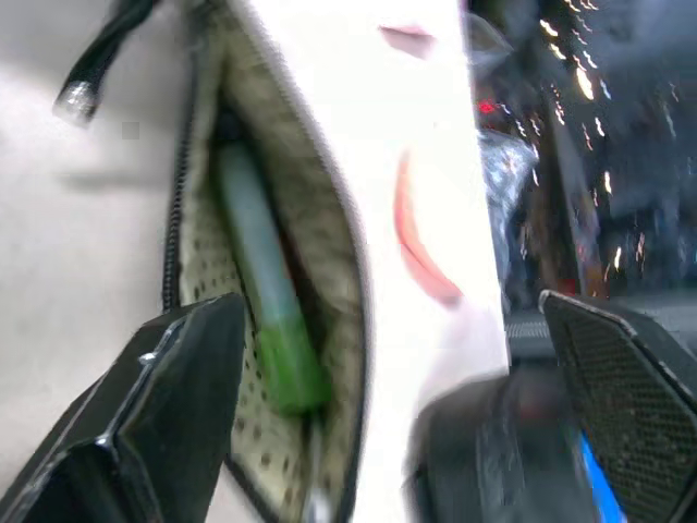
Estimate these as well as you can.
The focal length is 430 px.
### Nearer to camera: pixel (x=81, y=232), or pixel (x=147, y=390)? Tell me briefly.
In the comparison between pixel (x=81, y=232) and pixel (x=147, y=390), the closer to the camera is pixel (x=147, y=390).

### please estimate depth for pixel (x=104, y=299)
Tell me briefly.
Measured from the camera, pixel (x=104, y=299) is 159 millimeters away.

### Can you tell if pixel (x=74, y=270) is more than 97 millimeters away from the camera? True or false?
true

